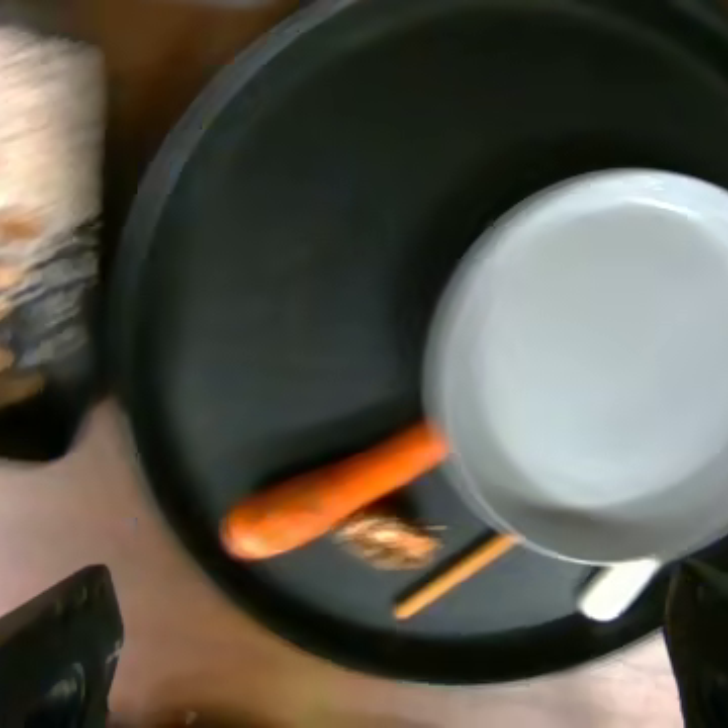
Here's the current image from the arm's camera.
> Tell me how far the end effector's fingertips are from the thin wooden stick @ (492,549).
27.3 cm away.
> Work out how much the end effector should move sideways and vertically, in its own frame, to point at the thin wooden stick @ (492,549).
You'd move 5.1 cm right and 17.4 cm down.
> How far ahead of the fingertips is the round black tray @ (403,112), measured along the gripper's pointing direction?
Roughly 24.1 cm ahead of the tips.
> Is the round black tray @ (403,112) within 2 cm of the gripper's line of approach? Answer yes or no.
no
